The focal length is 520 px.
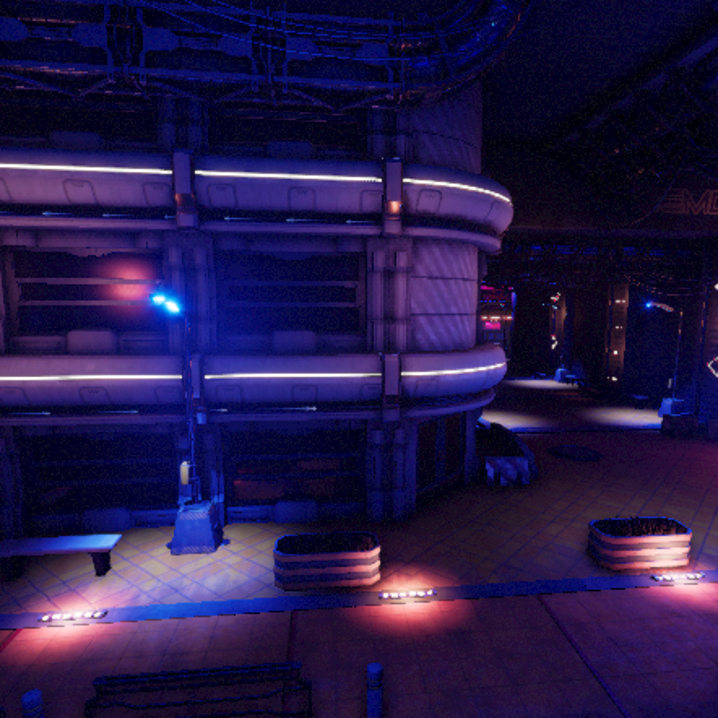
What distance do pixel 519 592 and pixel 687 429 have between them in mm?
17443

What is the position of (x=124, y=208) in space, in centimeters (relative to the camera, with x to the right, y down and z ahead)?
(-546, -349, 1276)

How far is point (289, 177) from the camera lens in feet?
41.0

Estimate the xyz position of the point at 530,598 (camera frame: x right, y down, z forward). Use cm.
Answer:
(356, 495, 1030)

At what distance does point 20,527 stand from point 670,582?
15717 mm

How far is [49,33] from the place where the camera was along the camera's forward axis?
31.9ft

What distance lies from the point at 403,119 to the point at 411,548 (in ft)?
35.2

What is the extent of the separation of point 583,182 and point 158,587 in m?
21.4

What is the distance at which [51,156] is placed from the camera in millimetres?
12187

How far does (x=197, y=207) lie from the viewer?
1255 centimetres

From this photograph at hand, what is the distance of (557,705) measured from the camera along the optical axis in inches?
293

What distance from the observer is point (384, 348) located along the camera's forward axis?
13.8 m

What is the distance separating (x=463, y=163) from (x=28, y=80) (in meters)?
9.88

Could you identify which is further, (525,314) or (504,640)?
(525,314)

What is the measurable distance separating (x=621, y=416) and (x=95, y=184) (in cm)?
2627

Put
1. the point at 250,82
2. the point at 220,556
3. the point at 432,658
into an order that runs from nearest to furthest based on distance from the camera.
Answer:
1. the point at 432,658
2. the point at 250,82
3. the point at 220,556

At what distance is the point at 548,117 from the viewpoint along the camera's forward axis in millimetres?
18819

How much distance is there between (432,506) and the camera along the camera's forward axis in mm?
15303

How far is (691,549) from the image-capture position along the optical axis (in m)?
12.2

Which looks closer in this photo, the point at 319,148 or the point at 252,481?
the point at 319,148

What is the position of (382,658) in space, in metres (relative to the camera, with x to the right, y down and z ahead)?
(0.42, 5.13, 8.63)

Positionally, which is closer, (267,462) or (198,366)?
(198,366)

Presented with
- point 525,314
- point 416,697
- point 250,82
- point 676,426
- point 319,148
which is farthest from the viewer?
point 525,314
